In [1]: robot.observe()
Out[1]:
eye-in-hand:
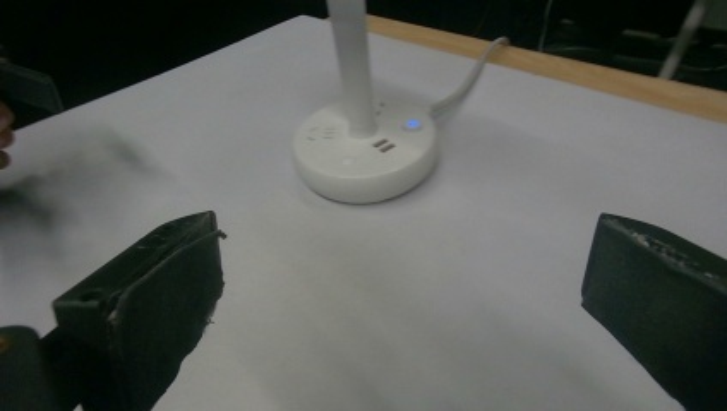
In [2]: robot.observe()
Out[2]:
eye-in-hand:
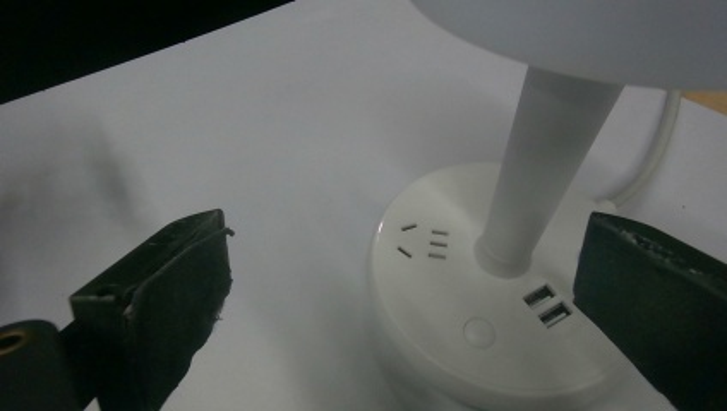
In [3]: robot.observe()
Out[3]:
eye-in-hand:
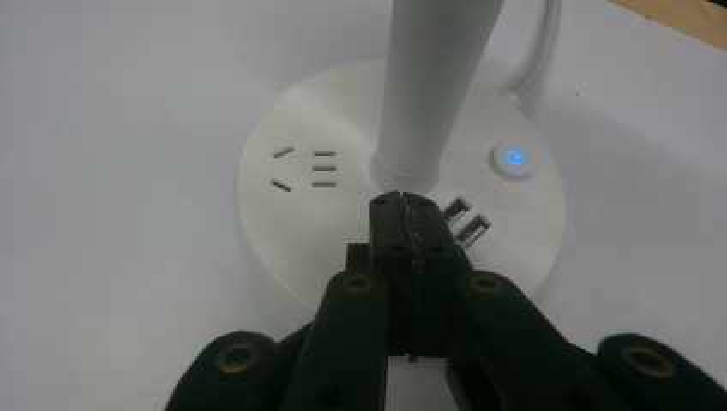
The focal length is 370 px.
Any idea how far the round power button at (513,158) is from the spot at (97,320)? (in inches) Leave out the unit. 6.2
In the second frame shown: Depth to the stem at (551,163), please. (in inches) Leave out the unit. 4.3
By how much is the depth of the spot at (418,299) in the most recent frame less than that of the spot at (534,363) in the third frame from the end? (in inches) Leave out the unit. 4.4
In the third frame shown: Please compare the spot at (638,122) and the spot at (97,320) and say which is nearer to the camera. spot at (97,320)
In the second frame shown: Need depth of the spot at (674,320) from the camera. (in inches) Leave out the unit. 2.6
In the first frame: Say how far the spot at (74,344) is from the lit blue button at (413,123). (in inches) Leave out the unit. 10.7
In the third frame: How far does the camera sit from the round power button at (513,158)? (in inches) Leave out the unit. 5.2
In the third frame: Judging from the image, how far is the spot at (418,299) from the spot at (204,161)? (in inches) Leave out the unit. 4.9
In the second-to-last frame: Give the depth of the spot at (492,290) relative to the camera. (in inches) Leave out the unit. 6.0
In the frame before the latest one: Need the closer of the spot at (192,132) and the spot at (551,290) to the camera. spot at (551,290)
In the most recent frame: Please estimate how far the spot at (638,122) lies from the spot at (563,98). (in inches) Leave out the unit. 1.6
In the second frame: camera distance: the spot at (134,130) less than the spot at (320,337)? No
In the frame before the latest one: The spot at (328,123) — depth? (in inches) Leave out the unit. 10.8
